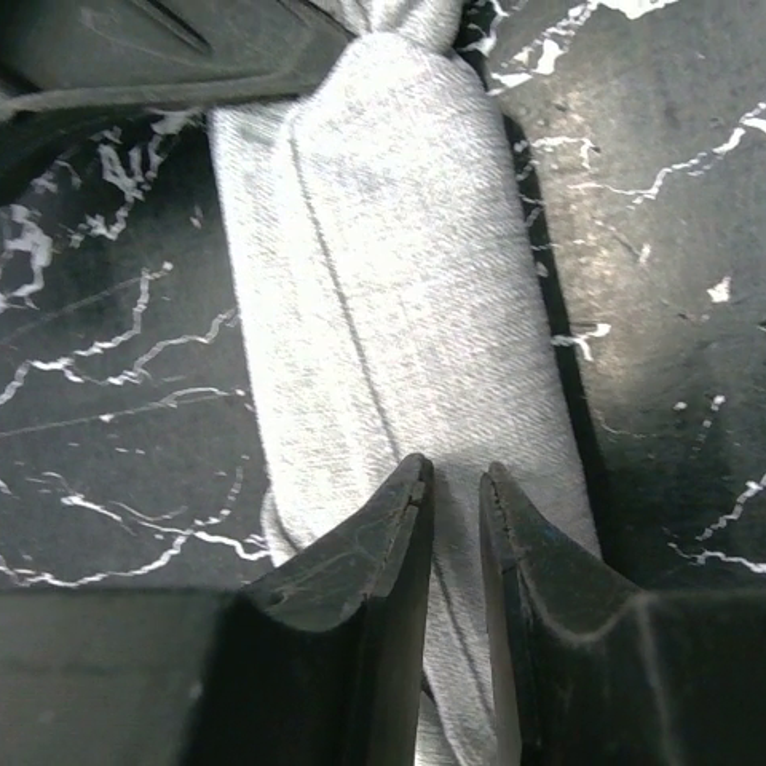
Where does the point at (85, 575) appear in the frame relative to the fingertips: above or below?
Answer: Below.
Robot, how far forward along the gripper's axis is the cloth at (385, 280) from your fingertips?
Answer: 40 mm.
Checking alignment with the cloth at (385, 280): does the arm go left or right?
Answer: Left.
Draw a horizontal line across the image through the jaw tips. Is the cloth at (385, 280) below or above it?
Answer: Above.
